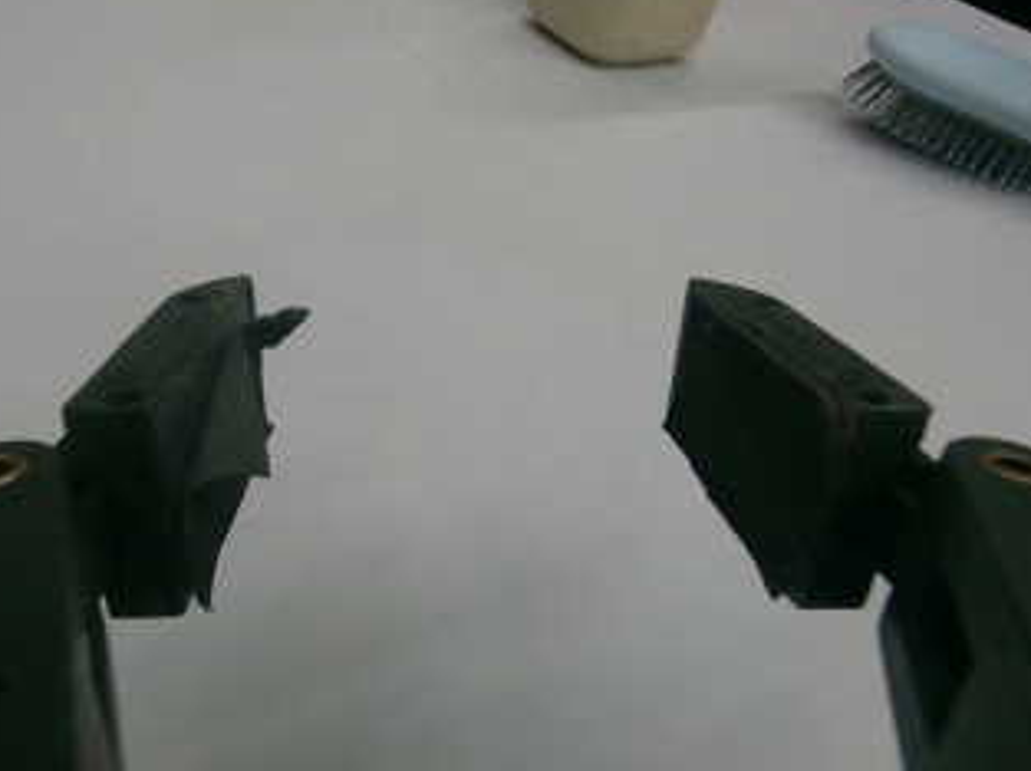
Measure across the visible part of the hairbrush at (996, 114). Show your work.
Real size: about 5.7 cm
Endpoints: (972, 173), (1020, 61)
Apparent size = sqrt((1020 - 972)^2 + (173 - 61)^2) = 122 px
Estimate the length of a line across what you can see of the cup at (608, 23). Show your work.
Real size: about 9.3 cm
Endpoints: (531, 23), (709, 23)
Apparent size = 709 - 531 = 178 px
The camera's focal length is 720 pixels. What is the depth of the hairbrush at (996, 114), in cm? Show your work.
Distance = focal length * real size / apparent size = 720 * 5.7 / 122 = 33.6 cm
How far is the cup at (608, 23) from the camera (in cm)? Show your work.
Distance = focal length * real size / apparent size = 720 * 9.3 / 178 = 37.6 cm
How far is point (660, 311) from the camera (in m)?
0.231
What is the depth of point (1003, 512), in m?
0.065
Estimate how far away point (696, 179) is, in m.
0.300
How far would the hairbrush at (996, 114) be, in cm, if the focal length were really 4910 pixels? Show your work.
Distance = focal length * real size / apparent size = 4910 * 5.7 / 122 = 229.4 cm
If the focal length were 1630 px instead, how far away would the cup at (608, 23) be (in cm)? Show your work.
Distance = focal length * real size / apparent size = 1630 * 9.3 / 178 = 85.2 cm
